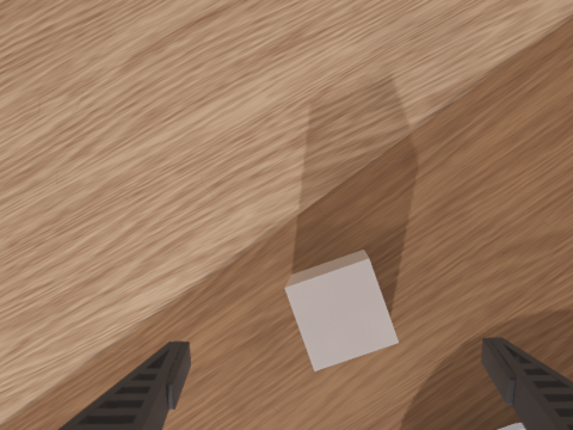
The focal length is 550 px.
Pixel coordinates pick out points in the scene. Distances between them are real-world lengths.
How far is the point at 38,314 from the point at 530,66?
283 millimetres

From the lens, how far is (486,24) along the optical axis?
27.3cm

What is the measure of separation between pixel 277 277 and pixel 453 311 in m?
0.091

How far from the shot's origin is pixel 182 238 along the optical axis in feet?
0.951

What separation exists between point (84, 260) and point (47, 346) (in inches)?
1.97

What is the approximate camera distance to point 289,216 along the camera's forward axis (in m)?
0.285

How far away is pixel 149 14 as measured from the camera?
287 millimetres

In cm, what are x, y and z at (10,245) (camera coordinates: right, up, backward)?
(-14.5, -1.6, -29.7)

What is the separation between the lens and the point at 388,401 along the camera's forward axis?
283mm

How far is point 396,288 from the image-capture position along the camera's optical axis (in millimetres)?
280

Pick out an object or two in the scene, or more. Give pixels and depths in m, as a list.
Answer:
- block (340, 311): 0.243 m

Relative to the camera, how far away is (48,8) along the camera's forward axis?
291mm

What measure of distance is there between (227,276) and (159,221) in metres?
0.045

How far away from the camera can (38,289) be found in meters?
0.297

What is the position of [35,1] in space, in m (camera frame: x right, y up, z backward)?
(-0.129, 0.110, -0.291)
